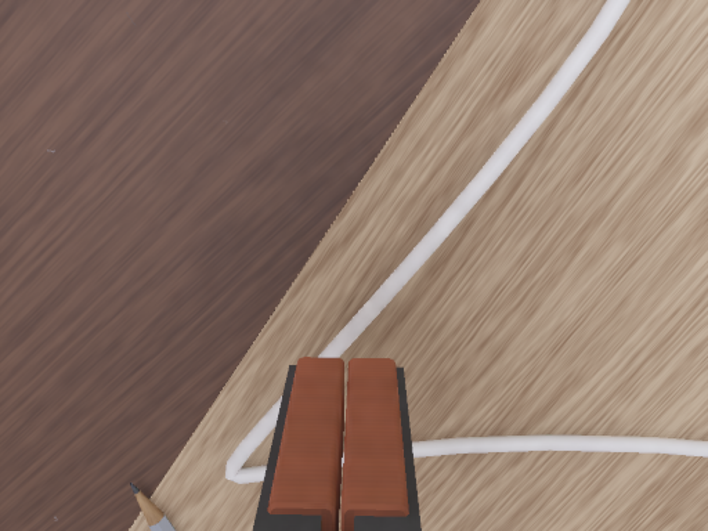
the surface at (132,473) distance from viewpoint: 0.252 meters.
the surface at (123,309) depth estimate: 0.228 meters.
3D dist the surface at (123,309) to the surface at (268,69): 0.094 meters.
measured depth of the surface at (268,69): 0.199 meters.
